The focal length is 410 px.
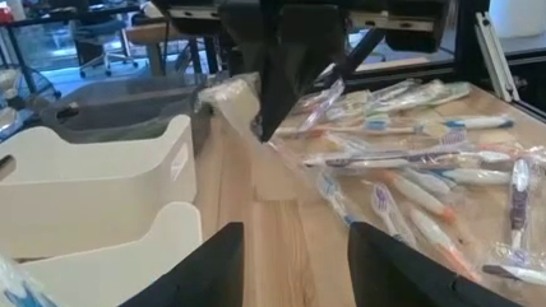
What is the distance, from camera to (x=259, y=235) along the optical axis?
0.362m

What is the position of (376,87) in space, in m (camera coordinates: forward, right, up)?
(0.686, 0.170, 0.109)

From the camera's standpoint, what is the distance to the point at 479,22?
634 mm

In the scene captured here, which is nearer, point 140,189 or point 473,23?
point 140,189

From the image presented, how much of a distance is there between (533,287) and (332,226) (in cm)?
15.4

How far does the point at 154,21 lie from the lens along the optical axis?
1886 millimetres

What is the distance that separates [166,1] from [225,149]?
293 millimetres

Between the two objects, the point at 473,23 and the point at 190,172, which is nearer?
the point at 190,172

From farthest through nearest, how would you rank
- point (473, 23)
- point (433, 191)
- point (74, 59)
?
point (74, 59)
point (473, 23)
point (433, 191)

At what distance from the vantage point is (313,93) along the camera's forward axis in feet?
2.217

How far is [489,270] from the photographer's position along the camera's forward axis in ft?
0.898

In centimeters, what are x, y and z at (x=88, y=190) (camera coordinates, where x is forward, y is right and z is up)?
(32.0, -14.5, -2.9)

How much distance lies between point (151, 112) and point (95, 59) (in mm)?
3508

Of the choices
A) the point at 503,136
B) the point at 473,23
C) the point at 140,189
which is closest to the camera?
the point at 140,189

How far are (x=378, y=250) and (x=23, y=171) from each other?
1.464 feet

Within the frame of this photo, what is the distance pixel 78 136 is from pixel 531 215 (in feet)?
1.576

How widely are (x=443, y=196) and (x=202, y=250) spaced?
349 millimetres

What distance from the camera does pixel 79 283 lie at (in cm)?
27.3

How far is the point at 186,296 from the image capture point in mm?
64

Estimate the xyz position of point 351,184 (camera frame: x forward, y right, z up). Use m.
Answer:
(0.426, 0.080, -0.032)

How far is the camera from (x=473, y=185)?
399 mm

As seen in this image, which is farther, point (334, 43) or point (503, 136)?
point (503, 136)

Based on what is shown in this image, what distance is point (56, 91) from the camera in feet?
11.129
